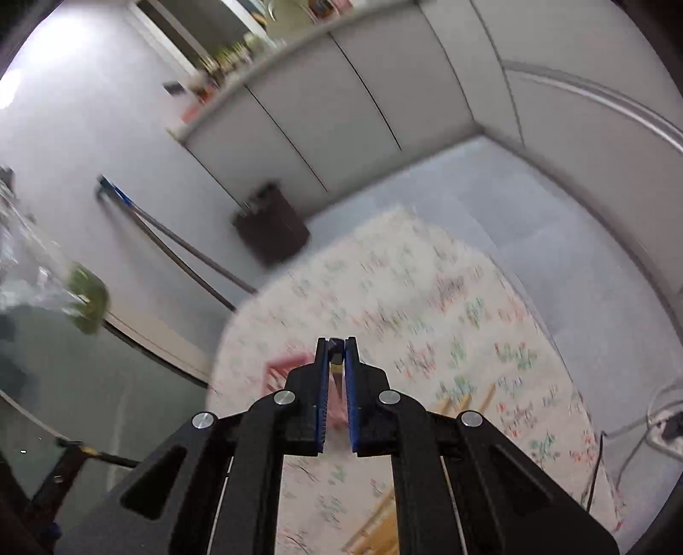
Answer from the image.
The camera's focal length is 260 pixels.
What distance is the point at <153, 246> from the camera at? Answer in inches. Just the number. 26.7
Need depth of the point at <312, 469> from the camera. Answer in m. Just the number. 0.291
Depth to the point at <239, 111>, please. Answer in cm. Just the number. 89.6
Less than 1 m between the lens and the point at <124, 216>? Yes.
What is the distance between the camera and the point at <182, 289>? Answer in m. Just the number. 0.740
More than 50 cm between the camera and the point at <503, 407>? No.
